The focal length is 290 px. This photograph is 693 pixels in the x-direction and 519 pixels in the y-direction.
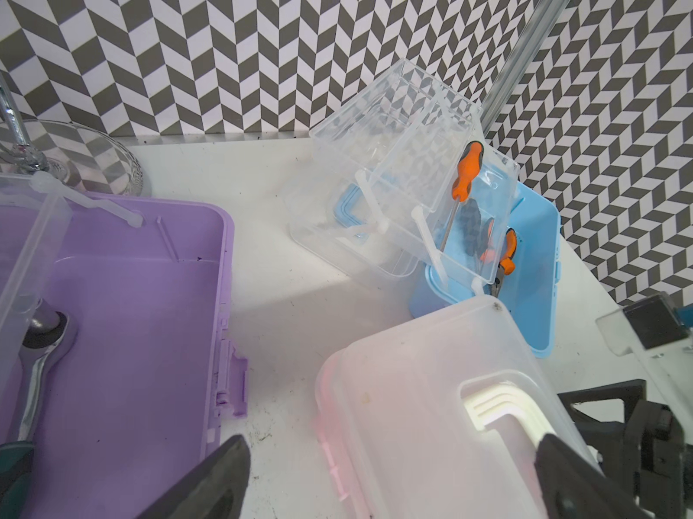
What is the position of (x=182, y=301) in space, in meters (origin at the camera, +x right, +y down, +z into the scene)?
(-0.153, 0.038, 0.289)

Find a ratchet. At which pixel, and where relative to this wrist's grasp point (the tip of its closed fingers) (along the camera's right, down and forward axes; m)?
[40,342], offset (-0.237, 0.005, 0.146)

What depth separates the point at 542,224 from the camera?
444mm

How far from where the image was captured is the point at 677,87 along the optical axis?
40.8 centimetres

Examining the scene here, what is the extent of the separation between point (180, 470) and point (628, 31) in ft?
2.594

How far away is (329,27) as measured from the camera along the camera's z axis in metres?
0.397

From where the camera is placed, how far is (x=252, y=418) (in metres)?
0.255

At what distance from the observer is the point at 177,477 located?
22.1 cm

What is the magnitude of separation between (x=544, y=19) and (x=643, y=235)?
1.356 ft

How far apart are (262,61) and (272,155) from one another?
0.108 metres

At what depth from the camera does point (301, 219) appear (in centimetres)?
35.1

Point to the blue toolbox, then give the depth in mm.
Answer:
(533, 269), 399 mm

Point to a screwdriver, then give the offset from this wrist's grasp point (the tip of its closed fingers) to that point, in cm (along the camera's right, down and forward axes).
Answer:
(464, 173), offset (14.0, -15.4, 26.1)

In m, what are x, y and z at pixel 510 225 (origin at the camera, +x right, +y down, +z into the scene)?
(0.291, -0.055, 0.492)

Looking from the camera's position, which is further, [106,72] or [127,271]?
[106,72]

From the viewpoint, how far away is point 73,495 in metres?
0.206

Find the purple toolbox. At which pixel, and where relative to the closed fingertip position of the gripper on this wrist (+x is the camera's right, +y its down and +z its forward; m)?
[133, 315], offset (-0.196, -0.007, 0.182)

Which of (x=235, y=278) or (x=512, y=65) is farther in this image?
(x=512, y=65)

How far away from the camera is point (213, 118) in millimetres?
421

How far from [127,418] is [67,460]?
37 millimetres

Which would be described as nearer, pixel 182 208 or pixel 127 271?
pixel 182 208
